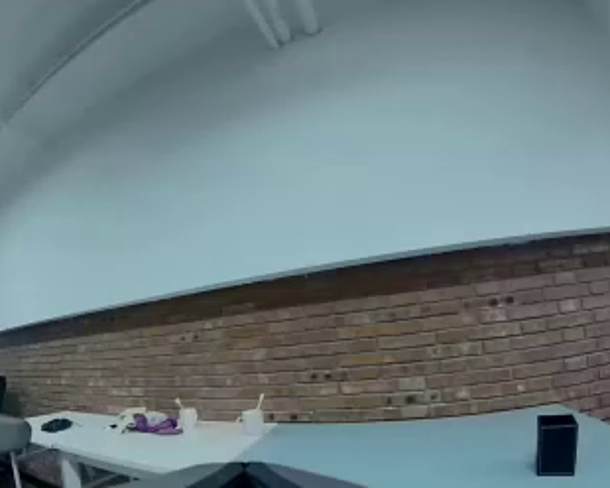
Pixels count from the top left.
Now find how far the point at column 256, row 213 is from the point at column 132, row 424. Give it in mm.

Straight line: 1094 mm.

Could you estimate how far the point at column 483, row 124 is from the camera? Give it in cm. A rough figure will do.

It's 122 cm away.

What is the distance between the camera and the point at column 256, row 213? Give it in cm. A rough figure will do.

I'd say 132 cm.

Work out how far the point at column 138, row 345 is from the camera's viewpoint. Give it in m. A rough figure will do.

Depth: 1.42 m.

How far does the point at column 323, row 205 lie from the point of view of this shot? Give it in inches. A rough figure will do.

The camera is 50 in from the point at column 323, row 205.

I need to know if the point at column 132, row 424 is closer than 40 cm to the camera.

nope

